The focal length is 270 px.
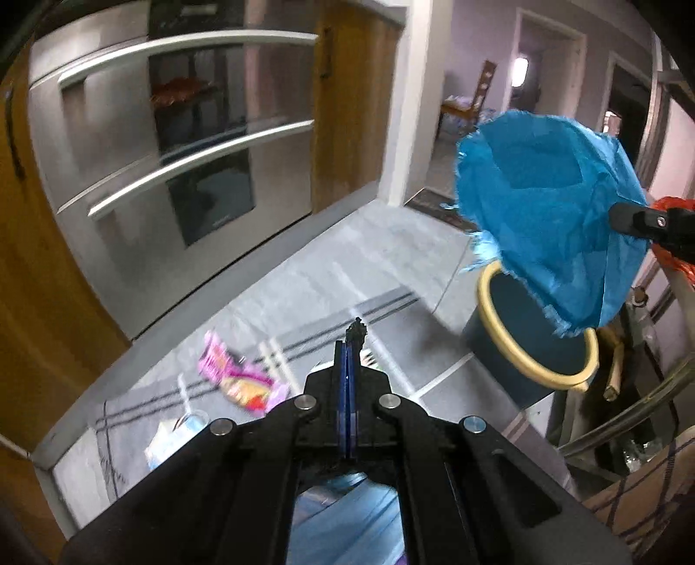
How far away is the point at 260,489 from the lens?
4.3 cm

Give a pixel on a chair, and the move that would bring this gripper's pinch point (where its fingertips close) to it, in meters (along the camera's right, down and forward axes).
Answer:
(477,101), offset (1.014, -1.427, 1.364)

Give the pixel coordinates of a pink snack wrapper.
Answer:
(237, 378)

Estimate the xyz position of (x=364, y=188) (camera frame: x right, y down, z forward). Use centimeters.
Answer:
(7.9, -36.7, 97.5)

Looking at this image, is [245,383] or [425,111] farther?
[425,111]

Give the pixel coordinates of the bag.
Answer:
[547,217]

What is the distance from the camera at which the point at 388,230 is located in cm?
92.9

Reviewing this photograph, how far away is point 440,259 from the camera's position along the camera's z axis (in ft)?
2.743

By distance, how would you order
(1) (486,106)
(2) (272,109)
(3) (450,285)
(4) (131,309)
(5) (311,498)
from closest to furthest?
(5) (311,498), (4) (131,309), (2) (272,109), (3) (450,285), (1) (486,106)

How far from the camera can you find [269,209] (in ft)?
2.030

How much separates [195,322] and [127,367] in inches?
8.24

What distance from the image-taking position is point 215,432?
6.1 cm

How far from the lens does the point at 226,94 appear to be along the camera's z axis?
0.356 m

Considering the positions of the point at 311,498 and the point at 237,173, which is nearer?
the point at 311,498

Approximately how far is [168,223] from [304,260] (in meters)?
0.439

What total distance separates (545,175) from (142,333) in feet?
2.180

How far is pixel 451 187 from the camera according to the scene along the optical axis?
51.13 inches

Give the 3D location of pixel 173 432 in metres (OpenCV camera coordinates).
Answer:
(-0.165, 0.143, 0.191)

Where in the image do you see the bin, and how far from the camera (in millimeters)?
(534, 343), 446 millimeters

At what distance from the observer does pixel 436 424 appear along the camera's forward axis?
0.232ft

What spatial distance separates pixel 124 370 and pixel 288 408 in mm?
596
